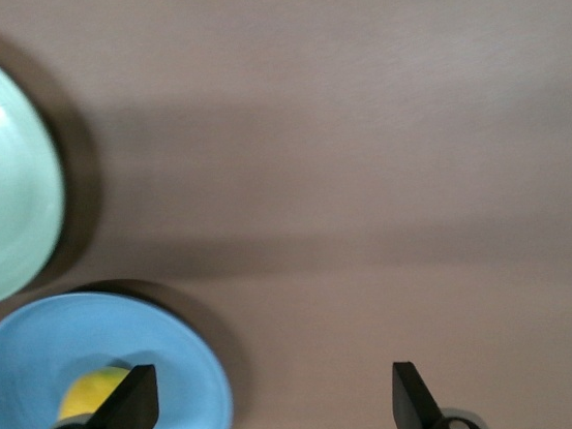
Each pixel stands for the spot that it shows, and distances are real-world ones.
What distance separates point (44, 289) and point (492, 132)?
1.177 feet

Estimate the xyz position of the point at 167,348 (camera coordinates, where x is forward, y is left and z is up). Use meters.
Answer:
(0.320, 0.095, -0.107)

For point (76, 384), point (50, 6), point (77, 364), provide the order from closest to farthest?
point (50, 6) → point (76, 384) → point (77, 364)

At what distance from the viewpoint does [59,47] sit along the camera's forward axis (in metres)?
0.269

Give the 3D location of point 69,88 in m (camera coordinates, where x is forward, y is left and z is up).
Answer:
(0.277, 0.146, 0.085)

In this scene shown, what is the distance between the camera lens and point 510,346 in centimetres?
32.4

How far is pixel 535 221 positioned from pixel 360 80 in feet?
0.556

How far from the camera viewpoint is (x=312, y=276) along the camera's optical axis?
311 mm

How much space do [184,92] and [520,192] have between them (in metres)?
0.250

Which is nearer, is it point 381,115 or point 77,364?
point 381,115

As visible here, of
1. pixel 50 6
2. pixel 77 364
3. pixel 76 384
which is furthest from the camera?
pixel 77 364

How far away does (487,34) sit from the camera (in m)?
0.257

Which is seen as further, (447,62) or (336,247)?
(336,247)

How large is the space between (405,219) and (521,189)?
0.087 metres

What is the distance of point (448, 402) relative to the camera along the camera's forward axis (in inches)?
13.48

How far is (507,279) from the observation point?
0.306m

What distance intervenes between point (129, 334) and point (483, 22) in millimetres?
340

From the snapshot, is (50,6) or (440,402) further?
(440,402)

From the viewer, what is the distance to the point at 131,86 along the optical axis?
0.901 ft

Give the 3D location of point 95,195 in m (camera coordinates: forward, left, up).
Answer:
(0.298, 0.139, 0.014)

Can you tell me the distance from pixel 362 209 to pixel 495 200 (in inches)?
3.89

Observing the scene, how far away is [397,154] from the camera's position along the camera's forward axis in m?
0.282

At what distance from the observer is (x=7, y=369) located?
32.4 centimetres
